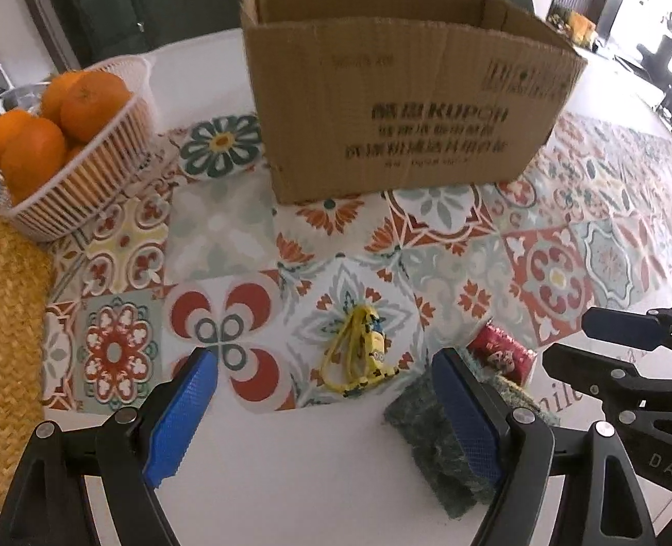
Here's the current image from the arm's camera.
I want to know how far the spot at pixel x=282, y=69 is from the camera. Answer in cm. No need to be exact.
about 14 cm
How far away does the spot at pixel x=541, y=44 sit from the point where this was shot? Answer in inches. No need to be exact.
about 5 in
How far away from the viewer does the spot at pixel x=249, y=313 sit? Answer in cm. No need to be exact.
about 21 cm
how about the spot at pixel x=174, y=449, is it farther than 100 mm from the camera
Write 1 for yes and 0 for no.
0
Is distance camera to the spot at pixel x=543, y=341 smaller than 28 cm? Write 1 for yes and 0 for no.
1
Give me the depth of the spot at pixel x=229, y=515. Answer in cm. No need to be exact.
about 15 cm
